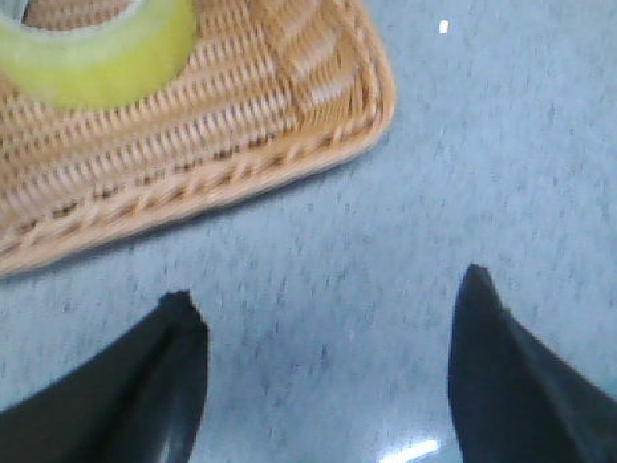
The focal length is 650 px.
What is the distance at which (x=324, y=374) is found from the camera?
327mm

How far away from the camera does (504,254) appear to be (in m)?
0.347

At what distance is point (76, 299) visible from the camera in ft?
1.097

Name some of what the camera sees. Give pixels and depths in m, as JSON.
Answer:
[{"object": "tape", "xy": [74, 4], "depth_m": 0.371}, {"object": "basket", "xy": [315, 109], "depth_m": 0.347}]

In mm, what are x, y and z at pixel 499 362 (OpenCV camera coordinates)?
(30, 21, 102)

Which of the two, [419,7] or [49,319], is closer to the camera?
[49,319]

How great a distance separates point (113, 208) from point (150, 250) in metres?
0.067

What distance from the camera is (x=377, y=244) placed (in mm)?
347

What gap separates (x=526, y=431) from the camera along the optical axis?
0.090 metres

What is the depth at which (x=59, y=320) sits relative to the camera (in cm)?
33.1

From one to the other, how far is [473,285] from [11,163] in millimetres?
290

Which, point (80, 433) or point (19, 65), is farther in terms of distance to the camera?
point (19, 65)

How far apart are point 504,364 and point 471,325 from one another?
0.68 inches

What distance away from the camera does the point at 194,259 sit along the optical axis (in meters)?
0.342

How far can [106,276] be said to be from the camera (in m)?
0.338

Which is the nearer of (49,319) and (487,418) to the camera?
(487,418)

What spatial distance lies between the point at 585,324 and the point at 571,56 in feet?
0.532

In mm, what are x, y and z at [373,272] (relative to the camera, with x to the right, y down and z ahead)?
(34, 22, 343)
